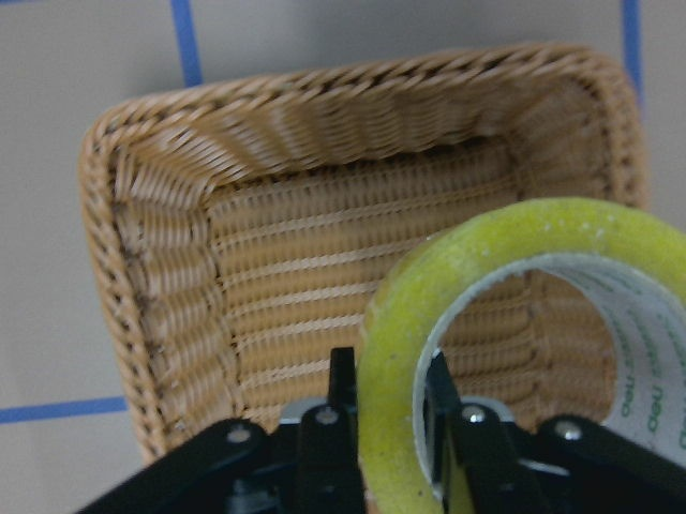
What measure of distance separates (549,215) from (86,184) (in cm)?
19.4

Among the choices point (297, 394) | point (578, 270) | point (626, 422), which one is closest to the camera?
point (578, 270)

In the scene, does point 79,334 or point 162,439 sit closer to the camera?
point 162,439

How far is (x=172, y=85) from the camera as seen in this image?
0.275m

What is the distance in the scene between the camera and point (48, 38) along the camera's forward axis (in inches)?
10.63

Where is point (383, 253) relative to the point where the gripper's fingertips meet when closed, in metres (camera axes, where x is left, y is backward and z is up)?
(-0.006, -0.120, 0.040)

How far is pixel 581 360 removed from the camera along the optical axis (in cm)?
25.7

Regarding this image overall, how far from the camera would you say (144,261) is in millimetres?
242

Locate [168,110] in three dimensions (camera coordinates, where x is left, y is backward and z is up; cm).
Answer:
(7.9, -21.7, 6.2)

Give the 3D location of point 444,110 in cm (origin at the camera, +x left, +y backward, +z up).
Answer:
(-4.3, -23.5, 6.8)

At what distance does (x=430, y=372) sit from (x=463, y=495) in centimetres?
5.0

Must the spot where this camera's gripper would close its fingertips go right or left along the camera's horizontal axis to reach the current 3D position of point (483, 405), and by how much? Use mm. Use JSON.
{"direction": "right", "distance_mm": 19}

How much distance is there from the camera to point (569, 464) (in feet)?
0.321

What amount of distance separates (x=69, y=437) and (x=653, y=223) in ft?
1.098

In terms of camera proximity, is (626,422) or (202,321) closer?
(626,422)

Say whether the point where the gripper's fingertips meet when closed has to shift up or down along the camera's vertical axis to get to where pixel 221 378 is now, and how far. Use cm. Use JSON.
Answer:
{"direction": "down", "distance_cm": 3.0}

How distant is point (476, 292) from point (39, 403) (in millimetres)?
295

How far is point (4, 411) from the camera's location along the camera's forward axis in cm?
30.8

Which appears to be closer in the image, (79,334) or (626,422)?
(626,422)

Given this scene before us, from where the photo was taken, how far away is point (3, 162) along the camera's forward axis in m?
0.281

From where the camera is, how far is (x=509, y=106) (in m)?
0.238

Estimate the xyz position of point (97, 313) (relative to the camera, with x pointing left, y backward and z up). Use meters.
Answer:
(0.151, -0.297, -0.034)

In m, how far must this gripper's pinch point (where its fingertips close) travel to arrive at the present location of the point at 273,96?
0.127

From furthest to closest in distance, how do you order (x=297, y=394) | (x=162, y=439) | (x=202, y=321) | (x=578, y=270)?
(x=297, y=394) → (x=202, y=321) → (x=162, y=439) → (x=578, y=270)

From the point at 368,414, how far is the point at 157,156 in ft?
0.551

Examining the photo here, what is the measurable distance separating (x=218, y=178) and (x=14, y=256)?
0.435 ft

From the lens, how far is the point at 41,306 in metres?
0.296
